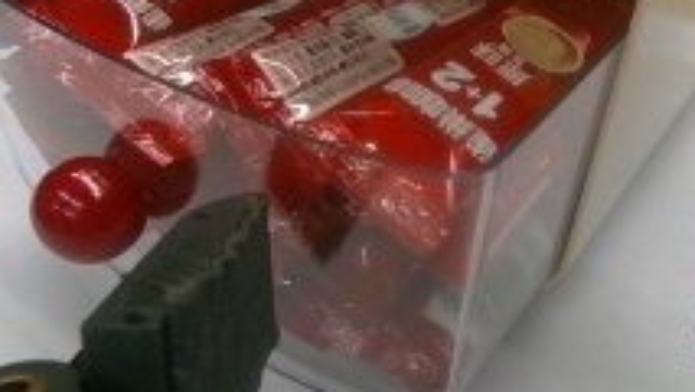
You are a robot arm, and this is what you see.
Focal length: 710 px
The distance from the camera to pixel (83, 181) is 0.111 meters.
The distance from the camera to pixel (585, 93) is 0.117 meters.
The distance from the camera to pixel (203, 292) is 0.075 meters.
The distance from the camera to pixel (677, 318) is 0.172 meters.
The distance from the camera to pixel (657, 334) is 0.169 meters.
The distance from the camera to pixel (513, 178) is 0.109 meters.
